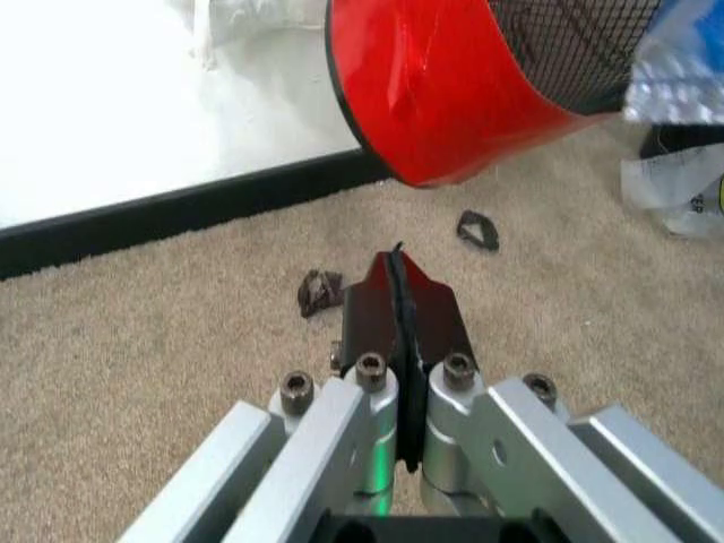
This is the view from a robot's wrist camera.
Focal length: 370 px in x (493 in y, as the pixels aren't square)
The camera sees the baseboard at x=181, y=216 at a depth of 47.6 cm.
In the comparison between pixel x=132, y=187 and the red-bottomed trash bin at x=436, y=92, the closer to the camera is the red-bottomed trash bin at x=436, y=92.
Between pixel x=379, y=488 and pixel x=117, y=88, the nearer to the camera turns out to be pixel x=379, y=488.
